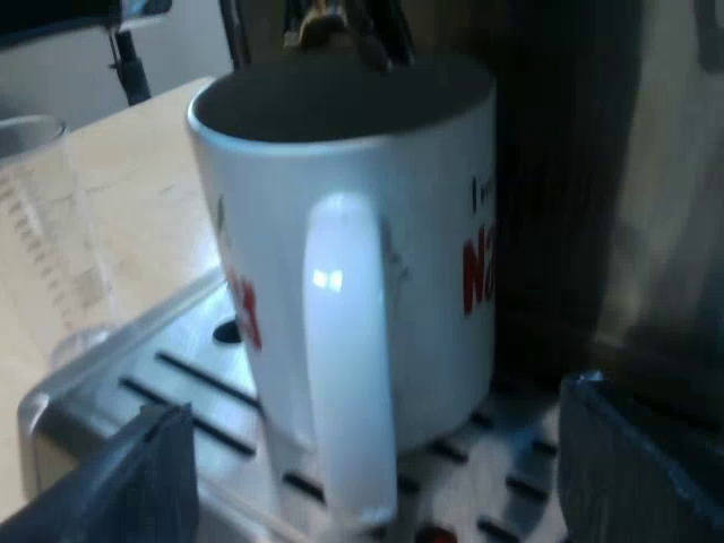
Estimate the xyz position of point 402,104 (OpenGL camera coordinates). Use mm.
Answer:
(7, 43, -167)

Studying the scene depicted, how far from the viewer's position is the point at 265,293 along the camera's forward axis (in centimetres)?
17.6

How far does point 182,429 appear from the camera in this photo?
10.3 centimetres

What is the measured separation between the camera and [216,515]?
0.634 ft

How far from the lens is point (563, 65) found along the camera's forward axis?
0.185 m

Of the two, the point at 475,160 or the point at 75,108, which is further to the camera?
the point at 75,108

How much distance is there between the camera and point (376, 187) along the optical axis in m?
0.156

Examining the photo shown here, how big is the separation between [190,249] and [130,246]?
0.042m

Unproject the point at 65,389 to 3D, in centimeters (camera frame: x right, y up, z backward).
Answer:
(-10.6, -3.7, -24.1)

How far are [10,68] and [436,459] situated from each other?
4.812ft

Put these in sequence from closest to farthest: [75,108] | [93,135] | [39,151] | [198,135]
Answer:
[198,135], [39,151], [93,135], [75,108]

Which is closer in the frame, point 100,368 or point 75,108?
point 100,368

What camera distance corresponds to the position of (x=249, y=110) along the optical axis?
0.568ft

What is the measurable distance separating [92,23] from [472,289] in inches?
4.29

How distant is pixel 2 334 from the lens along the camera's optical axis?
37.5cm

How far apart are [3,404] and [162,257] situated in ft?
0.434

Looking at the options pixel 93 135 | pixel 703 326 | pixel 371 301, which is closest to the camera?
pixel 371 301

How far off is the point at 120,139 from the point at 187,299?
38.2 cm

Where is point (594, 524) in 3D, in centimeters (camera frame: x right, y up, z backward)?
(3.3, -3.5, -10.3)

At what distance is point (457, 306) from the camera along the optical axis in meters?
0.184

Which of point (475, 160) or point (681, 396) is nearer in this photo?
point (475, 160)

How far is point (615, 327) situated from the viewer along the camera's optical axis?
0.720 feet
